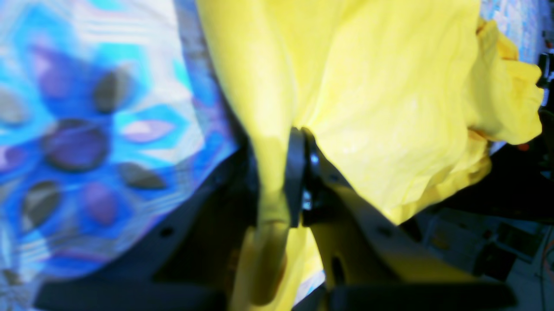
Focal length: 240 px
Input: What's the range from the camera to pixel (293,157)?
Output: Around 9.7 cm.
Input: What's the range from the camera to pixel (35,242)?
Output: Around 7.5 cm.
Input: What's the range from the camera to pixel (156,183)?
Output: Around 9.2 cm.
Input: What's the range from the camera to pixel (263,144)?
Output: Around 9.3 cm.
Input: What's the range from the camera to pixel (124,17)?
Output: Around 7.1 cm.
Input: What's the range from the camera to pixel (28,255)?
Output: Around 7.6 cm.
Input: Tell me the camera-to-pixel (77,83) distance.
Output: Around 6.9 cm.
